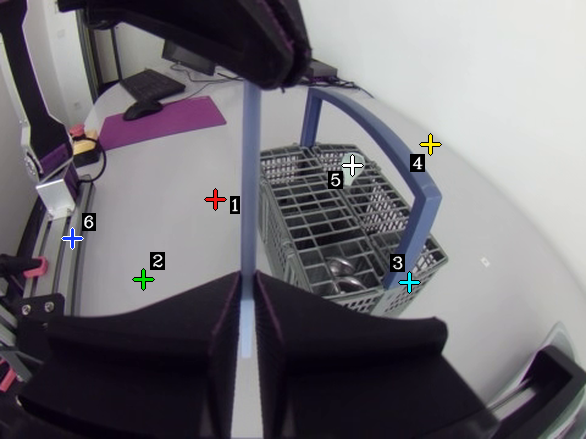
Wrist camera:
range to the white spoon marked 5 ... 279 millimeters
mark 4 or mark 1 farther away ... mark 4
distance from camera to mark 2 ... 324 millimeters
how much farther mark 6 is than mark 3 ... 86 millimeters
